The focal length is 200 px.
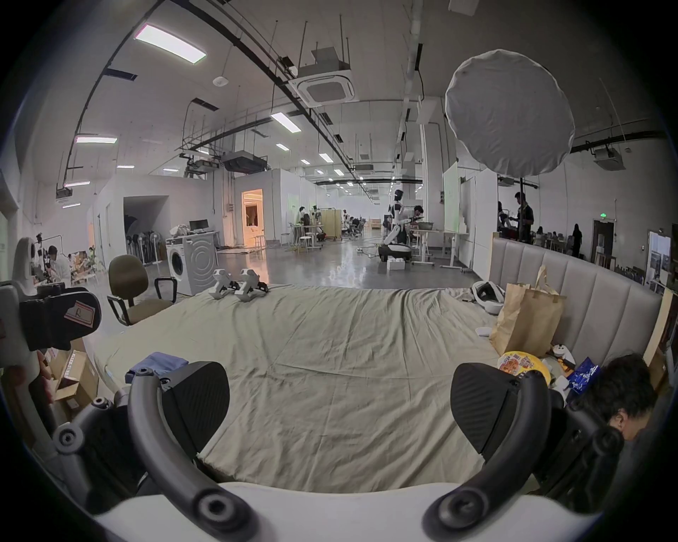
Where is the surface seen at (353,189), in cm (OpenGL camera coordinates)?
(53.6, 311.7, -720.9)

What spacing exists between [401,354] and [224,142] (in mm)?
8887

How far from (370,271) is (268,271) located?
6.724ft

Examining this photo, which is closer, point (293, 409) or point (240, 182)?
point (293, 409)

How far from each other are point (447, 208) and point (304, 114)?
159.30 inches

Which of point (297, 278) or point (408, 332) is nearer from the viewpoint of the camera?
point (408, 332)

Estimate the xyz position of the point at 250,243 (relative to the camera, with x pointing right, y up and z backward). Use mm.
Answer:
(-3440, 1084, -7309)

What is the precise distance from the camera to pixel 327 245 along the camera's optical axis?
6.759m

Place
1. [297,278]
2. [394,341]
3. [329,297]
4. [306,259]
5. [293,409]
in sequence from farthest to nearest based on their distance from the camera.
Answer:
[306,259]
[297,278]
[329,297]
[394,341]
[293,409]

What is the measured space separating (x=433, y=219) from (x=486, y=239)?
10.513ft

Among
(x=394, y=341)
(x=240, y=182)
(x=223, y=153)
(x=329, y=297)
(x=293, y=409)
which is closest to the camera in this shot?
(x=293, y=409)

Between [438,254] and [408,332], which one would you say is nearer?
[408,332]

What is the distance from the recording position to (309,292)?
1216 mm

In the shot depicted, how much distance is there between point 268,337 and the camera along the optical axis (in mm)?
715

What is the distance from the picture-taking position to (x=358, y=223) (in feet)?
23.506

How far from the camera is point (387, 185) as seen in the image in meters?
6.936

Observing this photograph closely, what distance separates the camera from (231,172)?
6810 mm

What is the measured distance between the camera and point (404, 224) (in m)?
4.064

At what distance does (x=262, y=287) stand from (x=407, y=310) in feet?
2.850

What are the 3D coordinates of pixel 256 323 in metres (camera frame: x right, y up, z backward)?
(-0.360, -0.229, -0.815)

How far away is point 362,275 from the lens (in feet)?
11.514

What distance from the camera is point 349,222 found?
7.292m

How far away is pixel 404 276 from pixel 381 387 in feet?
9.699
